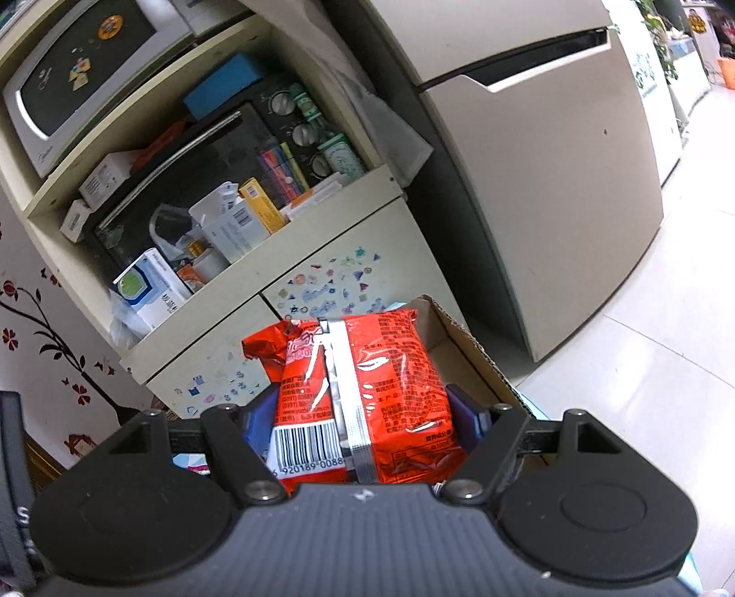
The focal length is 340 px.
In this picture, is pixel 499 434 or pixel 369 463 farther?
pixel 369 463

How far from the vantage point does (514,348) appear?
681mm

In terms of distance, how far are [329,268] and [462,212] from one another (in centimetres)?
23.7

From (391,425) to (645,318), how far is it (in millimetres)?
719

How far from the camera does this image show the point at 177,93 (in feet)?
1.373

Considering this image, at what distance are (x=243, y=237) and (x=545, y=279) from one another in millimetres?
493

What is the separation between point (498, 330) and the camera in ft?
2.314

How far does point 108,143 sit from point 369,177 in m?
0.436

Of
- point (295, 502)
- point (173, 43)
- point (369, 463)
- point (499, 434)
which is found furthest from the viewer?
point (173, 43)

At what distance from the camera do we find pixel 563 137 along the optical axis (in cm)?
43.7

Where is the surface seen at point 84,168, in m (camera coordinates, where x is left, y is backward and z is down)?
(0.461, -0.388, -0.233)

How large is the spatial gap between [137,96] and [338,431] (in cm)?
52.4

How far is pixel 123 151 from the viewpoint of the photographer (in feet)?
1.516

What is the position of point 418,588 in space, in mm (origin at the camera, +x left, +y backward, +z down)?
(-7, -34, 37)

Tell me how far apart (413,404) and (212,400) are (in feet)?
1.685

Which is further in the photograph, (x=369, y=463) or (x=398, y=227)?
(x=398, y=227)

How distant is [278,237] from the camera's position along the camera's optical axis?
476 millimetres

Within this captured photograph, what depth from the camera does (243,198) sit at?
455 mm

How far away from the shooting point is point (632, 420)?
42.1cm

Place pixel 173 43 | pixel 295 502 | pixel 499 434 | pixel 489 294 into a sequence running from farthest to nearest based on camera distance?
1. pixel 489 294
2. pixel 173 43
3. pixel 499 434
4. pixel 295 502

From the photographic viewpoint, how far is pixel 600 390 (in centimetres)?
50.1

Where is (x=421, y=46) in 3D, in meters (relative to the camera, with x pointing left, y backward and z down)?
(-0.073, -0.336, -0.334)

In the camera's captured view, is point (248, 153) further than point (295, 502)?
Yes
